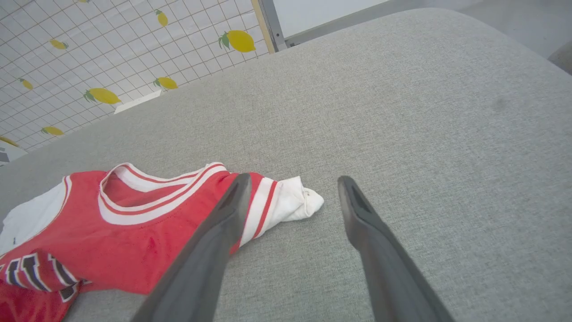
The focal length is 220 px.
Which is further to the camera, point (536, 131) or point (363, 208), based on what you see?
point (536, 131)

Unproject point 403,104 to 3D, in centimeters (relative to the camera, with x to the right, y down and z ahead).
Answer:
(11.9, -5.7, 22.8)

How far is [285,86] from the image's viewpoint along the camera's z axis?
0.29 metres

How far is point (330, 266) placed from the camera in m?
0.16

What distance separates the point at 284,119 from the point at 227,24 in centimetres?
66.9

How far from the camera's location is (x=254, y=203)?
17.0 cm

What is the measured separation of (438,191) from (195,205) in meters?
0.20

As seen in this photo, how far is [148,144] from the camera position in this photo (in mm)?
297

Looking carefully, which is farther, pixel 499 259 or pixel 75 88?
pixel 75 88

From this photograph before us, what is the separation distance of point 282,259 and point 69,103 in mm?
1143

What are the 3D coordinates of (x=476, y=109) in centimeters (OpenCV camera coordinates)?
(17.9, -4.8, 20.7)

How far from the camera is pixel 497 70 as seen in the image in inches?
9.00

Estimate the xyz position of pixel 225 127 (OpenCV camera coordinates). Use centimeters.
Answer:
(-7.9, -4.1, 27.5)

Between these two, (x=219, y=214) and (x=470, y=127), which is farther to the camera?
(x=470, y=127)

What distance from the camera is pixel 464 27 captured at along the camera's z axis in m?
0.28

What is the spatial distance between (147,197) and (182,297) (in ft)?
0.68

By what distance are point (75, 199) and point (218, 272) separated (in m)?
0.30

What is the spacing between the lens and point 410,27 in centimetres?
31.0

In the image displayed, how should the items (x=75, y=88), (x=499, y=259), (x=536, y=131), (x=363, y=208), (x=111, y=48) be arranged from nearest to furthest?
1. (x=363, y=208)
2. (x=499, y=259)
3. (x=536, y=131)
4. (x=111, y=48)
5. (x=75, y=88)

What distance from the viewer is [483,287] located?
0.447ft

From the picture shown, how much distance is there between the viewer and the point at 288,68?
1.055 ft

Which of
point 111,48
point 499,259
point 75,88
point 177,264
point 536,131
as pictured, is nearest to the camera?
point 177,264

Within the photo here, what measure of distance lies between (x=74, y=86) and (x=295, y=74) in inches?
37.98
